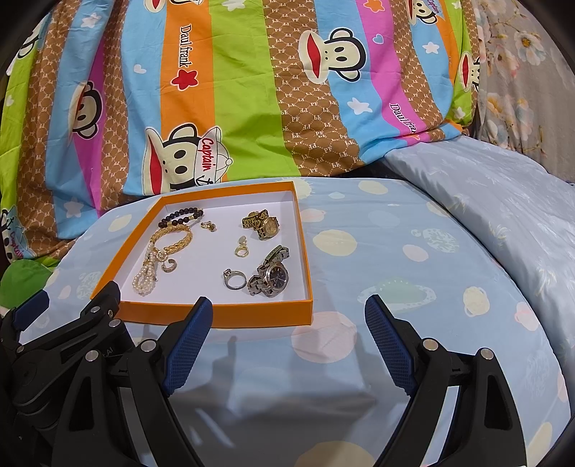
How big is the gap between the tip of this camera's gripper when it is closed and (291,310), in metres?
0.02

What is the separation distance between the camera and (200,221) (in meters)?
0.29

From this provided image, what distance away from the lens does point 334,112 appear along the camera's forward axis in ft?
1.48

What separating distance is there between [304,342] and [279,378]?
33 millimetres

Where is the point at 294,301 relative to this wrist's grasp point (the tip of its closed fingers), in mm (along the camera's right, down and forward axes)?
(2, 3, 14)

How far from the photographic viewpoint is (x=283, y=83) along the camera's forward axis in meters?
0.43

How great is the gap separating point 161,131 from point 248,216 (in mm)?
321

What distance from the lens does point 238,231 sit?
266mm

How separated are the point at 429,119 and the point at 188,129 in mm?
644

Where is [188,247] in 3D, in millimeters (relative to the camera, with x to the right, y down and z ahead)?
(-120, 6, 246)

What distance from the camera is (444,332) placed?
0.450ft

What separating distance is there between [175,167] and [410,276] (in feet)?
1.51

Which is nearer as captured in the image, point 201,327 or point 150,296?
point 201,327

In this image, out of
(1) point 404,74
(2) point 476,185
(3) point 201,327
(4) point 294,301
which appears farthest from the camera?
(1) point 404,74

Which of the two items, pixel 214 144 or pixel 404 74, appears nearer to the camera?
pixel 214 144

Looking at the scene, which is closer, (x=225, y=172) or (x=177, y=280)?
(x=177, y=280)

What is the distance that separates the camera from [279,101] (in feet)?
1.42

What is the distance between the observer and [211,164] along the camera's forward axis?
440 mm

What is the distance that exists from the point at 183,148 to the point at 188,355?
46.0 centimetres

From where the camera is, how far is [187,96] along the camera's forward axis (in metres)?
0.40

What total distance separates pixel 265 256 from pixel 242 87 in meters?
0.43

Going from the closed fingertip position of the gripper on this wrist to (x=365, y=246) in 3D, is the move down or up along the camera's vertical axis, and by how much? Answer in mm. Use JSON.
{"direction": "up", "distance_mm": 31}

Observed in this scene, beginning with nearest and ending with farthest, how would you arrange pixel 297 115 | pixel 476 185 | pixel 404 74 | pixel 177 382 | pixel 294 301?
pixel 177 382 → pixel 294 301 → pixel 476 185 → pixel 297 115 → pixel 404 74

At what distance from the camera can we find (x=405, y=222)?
10.33 inches

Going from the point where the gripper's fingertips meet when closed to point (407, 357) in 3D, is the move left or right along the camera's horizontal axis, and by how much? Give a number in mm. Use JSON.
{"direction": "right", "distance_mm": 40}

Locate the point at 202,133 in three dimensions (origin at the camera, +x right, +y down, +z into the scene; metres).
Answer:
(-0.192, -0.242, 0.427)

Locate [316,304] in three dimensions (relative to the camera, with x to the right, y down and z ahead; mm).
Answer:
(22, 51, 176)
